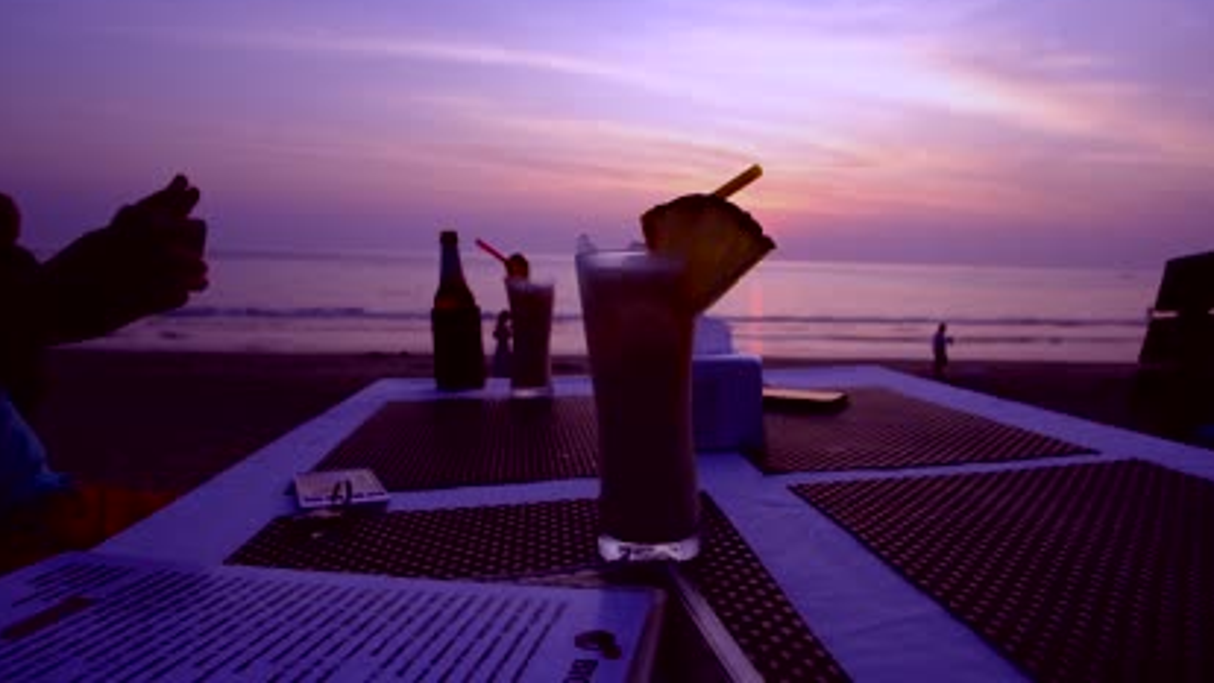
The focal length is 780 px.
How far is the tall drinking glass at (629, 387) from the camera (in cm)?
69.3
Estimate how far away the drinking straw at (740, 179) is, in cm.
70.5
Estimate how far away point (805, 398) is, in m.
1.277
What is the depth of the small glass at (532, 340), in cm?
145.1
